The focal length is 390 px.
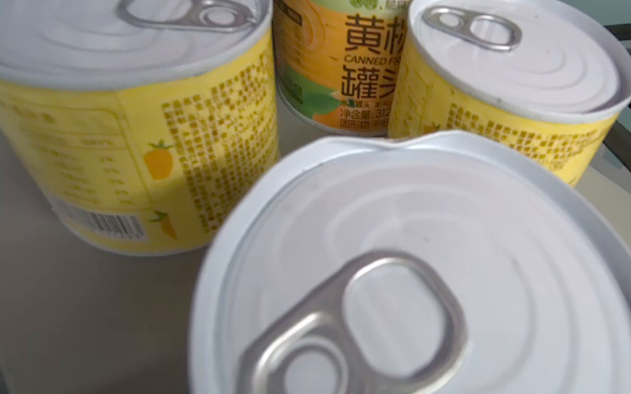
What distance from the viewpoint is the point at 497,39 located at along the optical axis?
0.114 meters

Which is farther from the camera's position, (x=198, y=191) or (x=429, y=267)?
(x=198, y=191)

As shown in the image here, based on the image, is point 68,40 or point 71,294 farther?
point 71,294

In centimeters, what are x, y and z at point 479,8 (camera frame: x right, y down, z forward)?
(5.8, -6.2, 12.5)

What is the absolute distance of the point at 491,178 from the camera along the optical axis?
0.260 ft

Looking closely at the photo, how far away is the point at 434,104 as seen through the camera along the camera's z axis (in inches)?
4.26

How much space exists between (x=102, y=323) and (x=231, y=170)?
5.3cm

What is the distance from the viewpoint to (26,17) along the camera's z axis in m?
0.105

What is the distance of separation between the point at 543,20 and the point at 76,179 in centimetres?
15.0

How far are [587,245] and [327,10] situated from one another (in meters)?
0.109

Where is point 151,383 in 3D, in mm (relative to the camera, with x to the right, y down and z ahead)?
(-41, 45, 115)

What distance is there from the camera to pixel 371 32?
0.137 meters

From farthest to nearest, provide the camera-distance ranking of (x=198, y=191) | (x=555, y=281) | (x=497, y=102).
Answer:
(x=198, y=191), (x=497, y=102), (x=555, y=281)

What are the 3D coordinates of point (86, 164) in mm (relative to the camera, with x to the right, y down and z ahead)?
(-54, -8, 110)

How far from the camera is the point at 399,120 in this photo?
0.427ft

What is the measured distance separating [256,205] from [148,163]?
0.146 feet

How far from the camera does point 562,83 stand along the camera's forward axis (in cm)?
10.1

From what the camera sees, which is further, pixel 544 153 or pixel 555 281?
pixel 544 153

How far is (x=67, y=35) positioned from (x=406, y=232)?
0.088 metres

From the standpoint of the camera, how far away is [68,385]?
116mm

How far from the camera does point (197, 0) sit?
4.65 inches

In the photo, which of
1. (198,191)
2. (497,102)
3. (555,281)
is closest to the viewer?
(555,281)

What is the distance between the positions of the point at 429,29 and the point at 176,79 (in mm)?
71
